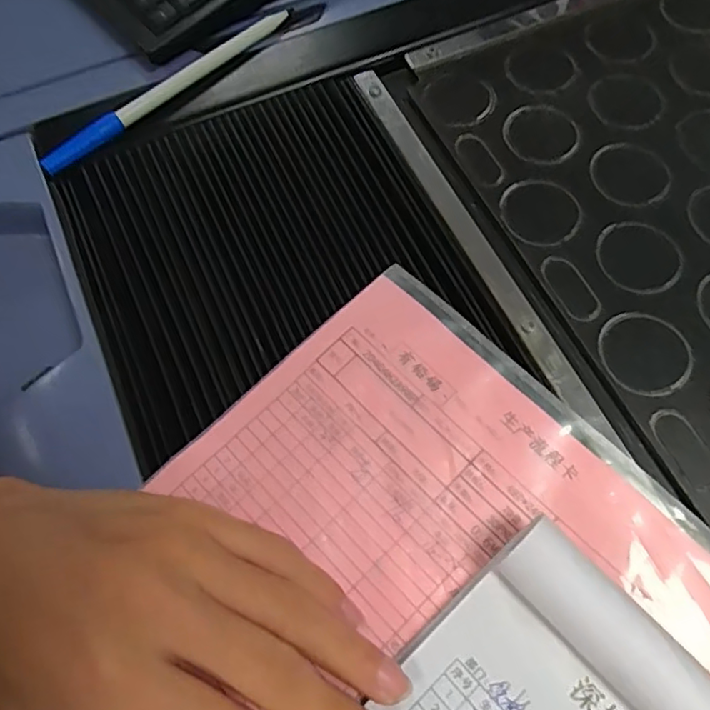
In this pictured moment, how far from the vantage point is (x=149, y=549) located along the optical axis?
18.2 cm

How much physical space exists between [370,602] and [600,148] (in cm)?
26.3

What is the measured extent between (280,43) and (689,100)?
24.1 cm

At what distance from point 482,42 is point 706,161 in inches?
5.78

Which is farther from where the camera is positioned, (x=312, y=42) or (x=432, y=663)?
(x=312, y=42)

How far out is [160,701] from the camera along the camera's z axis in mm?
157

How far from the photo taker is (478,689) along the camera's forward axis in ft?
0.65

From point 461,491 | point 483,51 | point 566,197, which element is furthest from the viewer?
point 483,51

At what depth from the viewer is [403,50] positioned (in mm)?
346

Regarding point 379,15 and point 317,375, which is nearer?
point 317,375

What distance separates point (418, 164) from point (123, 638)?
254 mm

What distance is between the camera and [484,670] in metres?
0.20

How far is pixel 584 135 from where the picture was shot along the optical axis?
32.0 centimetres

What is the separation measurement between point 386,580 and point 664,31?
35.9cm

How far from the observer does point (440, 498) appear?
9.22 inches

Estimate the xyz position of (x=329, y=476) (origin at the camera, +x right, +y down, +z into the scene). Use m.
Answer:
(-0.011, 0.050, 0.237)

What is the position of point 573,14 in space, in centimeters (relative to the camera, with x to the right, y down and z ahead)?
(13.6, -21.1, 35.7)

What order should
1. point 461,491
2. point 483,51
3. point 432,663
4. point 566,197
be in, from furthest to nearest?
point 483,51
point 566,197
point 461,491
point 432,663

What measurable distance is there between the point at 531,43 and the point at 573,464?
263 millimetres

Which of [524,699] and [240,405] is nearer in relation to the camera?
[524,699]

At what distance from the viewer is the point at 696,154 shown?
0.31 m

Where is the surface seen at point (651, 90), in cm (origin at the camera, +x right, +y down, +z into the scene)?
(17.1, -15.2, 33.1)

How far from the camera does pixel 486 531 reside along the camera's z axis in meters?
0.23
